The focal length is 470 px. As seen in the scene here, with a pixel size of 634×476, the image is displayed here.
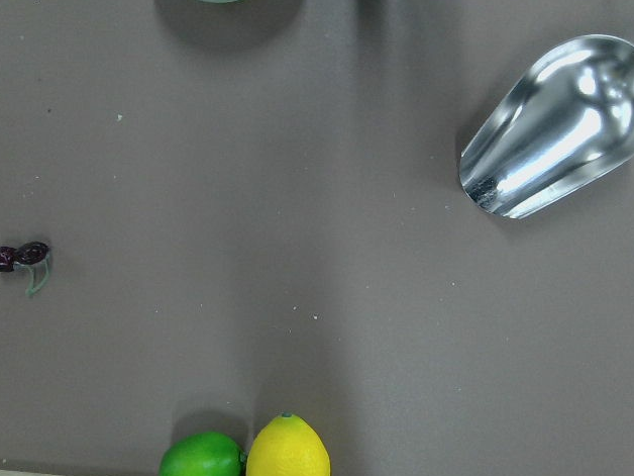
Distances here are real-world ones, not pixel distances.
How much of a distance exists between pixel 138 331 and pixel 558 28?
1.421 ft

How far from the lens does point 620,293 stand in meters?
0.368

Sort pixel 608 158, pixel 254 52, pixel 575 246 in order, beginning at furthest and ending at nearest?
pixel 254 52 → pixel 575 246 → pixel 608 158

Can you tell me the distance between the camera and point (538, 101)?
0.348m

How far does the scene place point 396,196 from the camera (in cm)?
38.7

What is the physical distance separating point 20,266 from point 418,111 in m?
0.375

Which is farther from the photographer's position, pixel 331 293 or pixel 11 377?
pixel 11 377

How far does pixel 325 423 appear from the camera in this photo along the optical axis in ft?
1.300

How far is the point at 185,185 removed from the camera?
40.8 cm

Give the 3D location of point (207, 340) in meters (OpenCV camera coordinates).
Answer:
(-0.095, 0.089, 0.407)

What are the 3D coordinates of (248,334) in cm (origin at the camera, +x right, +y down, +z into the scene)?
(-5.9, 8.3, 40.3)

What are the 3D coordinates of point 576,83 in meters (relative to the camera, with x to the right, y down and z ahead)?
(0.192, -0.114, 0.345)

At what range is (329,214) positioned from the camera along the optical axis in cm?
39.3

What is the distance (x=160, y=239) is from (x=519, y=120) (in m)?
0.310

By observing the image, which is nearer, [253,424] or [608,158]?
[608,158]

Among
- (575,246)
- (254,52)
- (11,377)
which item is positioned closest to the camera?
(575,246)

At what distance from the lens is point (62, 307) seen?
1.386 ft

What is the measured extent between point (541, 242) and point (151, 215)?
32.9 centimetres

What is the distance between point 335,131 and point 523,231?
0.173 metres

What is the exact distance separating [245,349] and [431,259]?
0.576 feet

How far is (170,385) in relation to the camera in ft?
1.350

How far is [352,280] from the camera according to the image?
0.392m

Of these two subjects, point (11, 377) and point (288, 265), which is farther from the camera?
point (11, 377)
